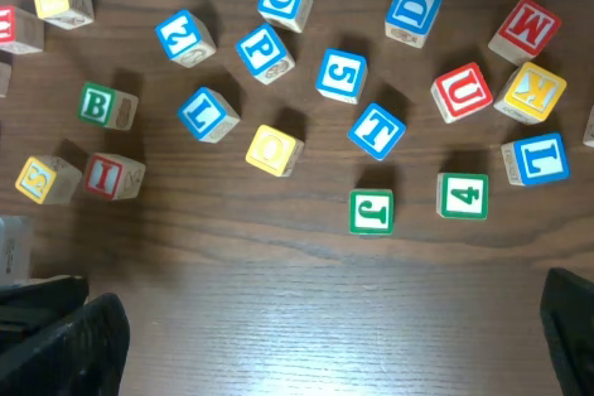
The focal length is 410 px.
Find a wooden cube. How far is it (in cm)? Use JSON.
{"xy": [48, 182], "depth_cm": 32.7}
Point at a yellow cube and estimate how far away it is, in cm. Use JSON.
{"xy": [535, 86], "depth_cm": 27.0}
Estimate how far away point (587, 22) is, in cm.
29.3
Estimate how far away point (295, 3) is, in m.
0.296
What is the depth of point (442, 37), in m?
0.309
